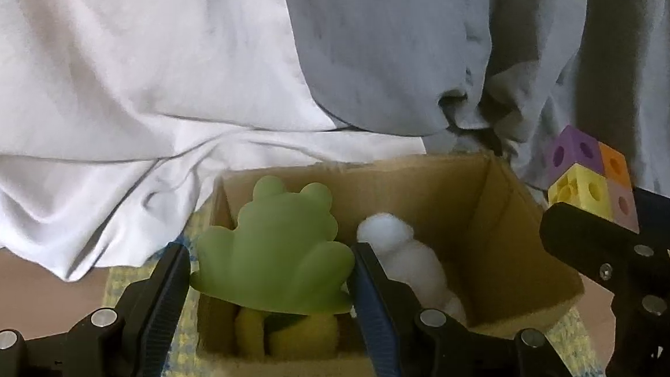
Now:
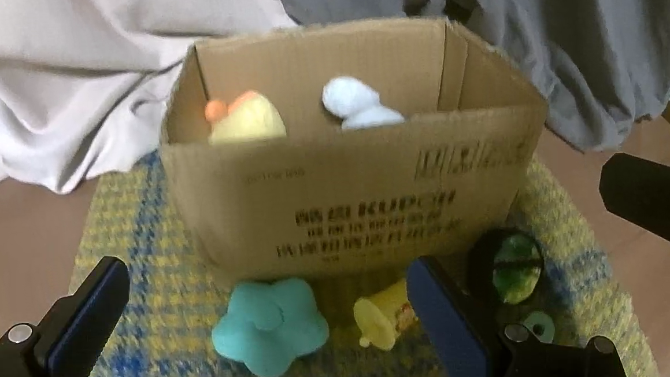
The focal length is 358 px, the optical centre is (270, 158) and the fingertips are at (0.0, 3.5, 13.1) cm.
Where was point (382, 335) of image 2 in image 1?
out of view
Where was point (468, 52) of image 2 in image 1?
[512, 197]
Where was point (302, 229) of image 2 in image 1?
out of view
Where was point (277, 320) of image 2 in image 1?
out of view
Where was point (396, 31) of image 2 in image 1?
[438, 167]
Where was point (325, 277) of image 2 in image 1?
out of view
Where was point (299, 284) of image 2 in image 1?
out of view
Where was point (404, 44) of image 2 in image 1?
[447, 179]
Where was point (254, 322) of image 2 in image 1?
out of view
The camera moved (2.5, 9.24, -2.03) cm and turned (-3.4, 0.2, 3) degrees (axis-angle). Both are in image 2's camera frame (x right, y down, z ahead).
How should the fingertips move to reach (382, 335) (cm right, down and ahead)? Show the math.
Match in image 1: out of view, so can't triangulate
Estimated depth ≈ 20.5 cm
Right of the camera ≈ 7.3 cm
Down from the camera ≈ 11.6 cm
From the fingertips = (right, down, depth) - fingertips = (7.3, 11.6, 20.5) - (0.0, 3.5, 13.1) = (7.3, 8.1, 7.4) cm
Between the fingers? no
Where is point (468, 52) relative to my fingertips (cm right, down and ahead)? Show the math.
Match in image 1: (512, 197)
Lens distortion: too large to triangulate
Estimated depth ≈ 25.2 cm
Right of the camera ≈ 16.3 cm
Down from the camera ≈ -8.6 cm
From the fingertips = (right, down, depth) - fingertips = (16.3, -8.6, 25.2) - (0.0, 3.5, 13.1) = (16.3, -12.1, 12.1) cm
Between the fingers? no
